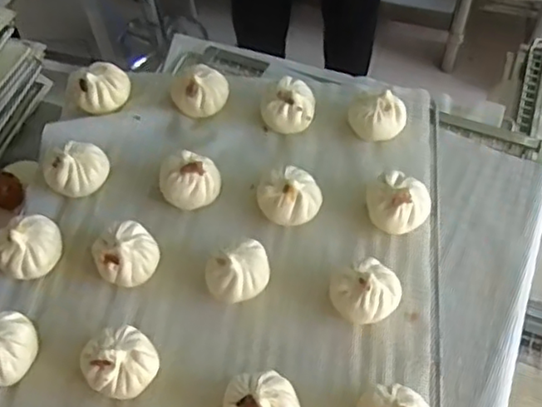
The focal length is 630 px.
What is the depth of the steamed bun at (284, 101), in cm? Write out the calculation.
Edge pixels: (288, 75), (288, 134)
True span ≈ 5.9 cm
Apparent span = 134 - 75 = 59 px
Distance = focal length · true span / apparent span = 630 · 5.9 / 59 = 63.0 cm
